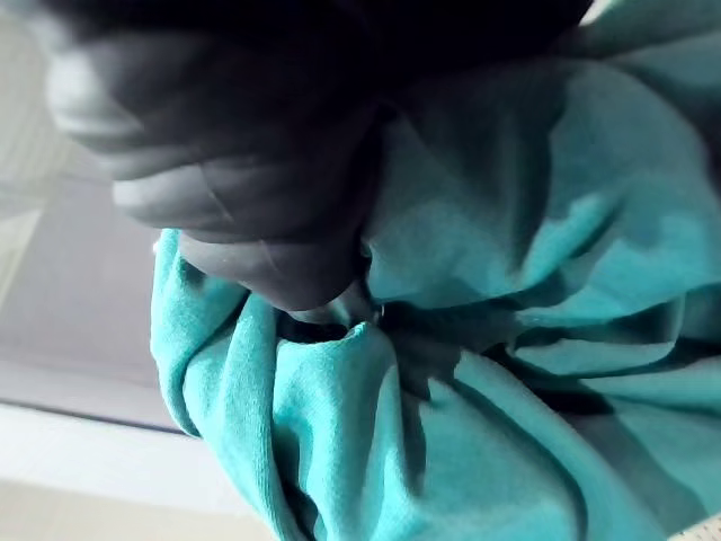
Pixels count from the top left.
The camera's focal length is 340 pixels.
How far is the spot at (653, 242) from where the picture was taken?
about 2.4 in
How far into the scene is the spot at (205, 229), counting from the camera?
about 2.6 in
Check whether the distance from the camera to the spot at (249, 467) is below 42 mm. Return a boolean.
false
